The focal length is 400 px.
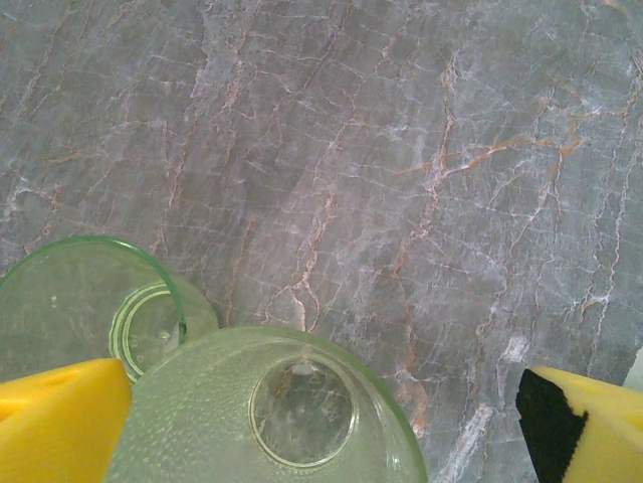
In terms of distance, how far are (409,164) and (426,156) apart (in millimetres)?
11

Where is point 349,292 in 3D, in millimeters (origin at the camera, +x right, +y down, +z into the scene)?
(17, 26, 210)

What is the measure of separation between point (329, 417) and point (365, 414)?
0.060ft

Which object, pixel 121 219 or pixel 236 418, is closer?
pixel 236 418

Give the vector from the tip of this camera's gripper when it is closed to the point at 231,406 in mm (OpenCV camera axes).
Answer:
(-42, 43, 94)

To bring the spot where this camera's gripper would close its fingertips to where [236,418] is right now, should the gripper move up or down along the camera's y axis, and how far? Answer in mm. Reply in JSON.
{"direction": "down", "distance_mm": 50}

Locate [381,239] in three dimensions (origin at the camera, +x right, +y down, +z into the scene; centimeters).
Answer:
(3.5, -0.1, 21.6)

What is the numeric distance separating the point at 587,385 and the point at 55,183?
0.26 metres

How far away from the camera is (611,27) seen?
0.778ft

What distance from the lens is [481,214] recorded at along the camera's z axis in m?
0.22

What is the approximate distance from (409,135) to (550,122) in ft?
0.27

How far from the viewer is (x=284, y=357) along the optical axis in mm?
203

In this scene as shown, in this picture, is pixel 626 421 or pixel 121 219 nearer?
pixel 626 421

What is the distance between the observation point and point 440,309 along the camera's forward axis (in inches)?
8.16

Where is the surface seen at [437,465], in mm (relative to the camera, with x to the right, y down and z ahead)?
(59, 109, 192)

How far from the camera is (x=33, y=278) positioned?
0.476ft

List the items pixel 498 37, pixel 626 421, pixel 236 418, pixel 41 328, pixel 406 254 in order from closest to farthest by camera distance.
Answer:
pixel 626 421, pixel 41 328, pixel 236 418, pixel 406 254, pixel 498 37

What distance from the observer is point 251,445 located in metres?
0.19

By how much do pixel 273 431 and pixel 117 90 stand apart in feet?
0.71

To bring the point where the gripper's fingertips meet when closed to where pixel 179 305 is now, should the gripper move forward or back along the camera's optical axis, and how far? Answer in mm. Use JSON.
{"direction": "forward", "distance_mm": 40}

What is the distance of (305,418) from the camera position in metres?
0.20

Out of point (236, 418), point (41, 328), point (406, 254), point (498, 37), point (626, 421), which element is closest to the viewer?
point (626, 421)

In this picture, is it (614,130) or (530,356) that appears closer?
(530,356)

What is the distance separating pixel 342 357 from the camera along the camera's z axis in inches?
7.98

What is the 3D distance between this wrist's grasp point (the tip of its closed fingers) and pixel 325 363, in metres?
0.11

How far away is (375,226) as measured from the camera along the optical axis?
0.22 meters

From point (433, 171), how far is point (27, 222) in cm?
23.3
